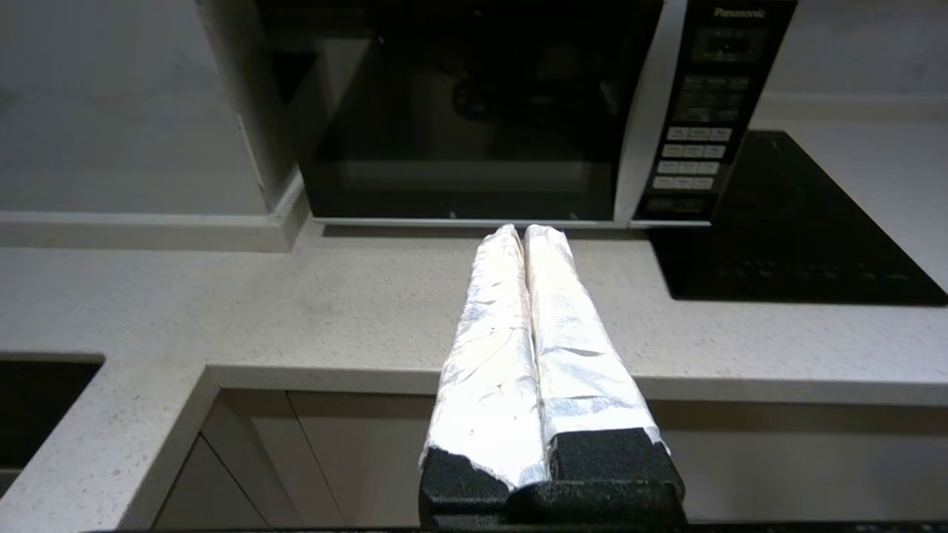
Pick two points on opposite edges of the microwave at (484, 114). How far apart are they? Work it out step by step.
Physical size ~ 47.0 cm
Endpoints: (286, 114), (752, 114)
Size in the image = 752 - 286 = 466 px
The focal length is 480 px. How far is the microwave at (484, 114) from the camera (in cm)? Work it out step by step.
Distance = focal length * physical size / size in the image = 480 * 47.0 / 466 = 48.4 cm
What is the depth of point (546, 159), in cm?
51.8
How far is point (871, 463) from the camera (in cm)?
56.6
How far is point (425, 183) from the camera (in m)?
0.54
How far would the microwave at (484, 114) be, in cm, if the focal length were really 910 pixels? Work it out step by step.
Distance = focal length * physical size / size in the image = 910 * 47.0 / 466 = 91.8 cm
